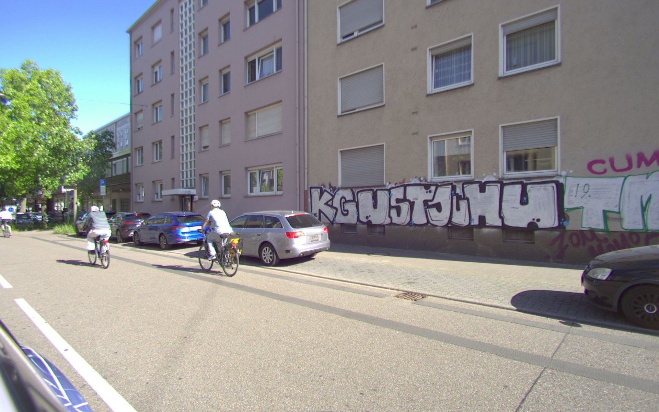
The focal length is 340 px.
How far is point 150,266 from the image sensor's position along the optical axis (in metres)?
9.81

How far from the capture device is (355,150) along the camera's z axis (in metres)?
12.9

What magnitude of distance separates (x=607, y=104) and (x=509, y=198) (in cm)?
294

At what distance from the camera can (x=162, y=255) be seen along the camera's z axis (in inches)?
481

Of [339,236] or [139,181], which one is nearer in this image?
[339,236]

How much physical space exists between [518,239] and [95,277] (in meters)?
10.7

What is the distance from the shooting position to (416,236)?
439 inches

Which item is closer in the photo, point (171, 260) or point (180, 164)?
point (171, 260)

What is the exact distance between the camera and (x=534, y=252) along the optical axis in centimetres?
898

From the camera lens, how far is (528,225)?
9.06m

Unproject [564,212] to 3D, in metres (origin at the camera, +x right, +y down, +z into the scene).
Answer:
(5.98, 0.18, 8.53)

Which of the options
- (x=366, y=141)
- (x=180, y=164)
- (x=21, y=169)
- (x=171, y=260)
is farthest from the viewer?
(x=21, y=169)

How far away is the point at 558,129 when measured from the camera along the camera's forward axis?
28.4ft

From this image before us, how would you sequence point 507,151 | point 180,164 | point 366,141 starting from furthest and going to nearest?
1. point 180,164
2. point 366,141
3. point 507,151

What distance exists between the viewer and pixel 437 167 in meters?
11.3

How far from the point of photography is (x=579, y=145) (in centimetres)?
831

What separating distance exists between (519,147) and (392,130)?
3.95 meters

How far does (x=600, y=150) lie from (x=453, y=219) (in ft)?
12.6

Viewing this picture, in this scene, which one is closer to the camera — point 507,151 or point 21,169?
point 507,151

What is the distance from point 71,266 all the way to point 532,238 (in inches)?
507

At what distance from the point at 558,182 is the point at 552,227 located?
1.13m

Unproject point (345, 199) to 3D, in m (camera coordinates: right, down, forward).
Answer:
(0.81, -0.21, 13.21)

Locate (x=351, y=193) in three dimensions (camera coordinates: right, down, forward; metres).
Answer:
(1.01, -0.40, 12.88)
